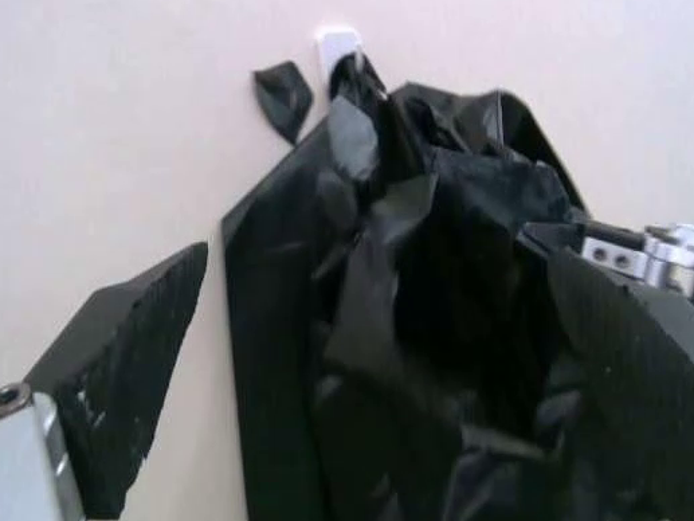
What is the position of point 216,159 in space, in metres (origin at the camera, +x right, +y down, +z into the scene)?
(-0.121, -0.071, 0.406)

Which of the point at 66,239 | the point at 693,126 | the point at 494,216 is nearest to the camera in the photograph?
the point at 494,216

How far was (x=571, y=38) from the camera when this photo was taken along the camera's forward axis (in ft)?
2.065

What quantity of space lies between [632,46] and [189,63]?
676 millimetres

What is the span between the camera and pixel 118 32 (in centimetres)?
37.5

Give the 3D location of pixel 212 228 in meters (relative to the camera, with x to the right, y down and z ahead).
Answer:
(-0.123, -0.021, 0.401)

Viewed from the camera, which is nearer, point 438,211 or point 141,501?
point 438,211

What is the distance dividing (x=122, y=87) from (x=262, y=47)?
0.134 meters

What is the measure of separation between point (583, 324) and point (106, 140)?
37.9 cm

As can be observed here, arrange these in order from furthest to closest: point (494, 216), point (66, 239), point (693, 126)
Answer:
point (693, 126)
point (66, 239)
point (494, 216)

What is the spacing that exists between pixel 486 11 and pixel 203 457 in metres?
0.515

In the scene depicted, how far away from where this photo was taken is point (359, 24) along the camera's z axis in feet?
1.579

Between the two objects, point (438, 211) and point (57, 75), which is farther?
point (57, 75)

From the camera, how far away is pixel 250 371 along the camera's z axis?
378mm

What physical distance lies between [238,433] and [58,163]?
0.229 meters

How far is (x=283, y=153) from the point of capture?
1.438ft

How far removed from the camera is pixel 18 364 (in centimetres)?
32.9

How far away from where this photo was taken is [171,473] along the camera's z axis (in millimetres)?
371

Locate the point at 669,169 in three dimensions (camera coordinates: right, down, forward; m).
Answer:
(0.528, -0.111, 0.712)

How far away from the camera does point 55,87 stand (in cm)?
35.2

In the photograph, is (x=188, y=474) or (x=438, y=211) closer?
(x=438, y=211)

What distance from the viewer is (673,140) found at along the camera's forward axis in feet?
2.368

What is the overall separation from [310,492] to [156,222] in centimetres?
22.9
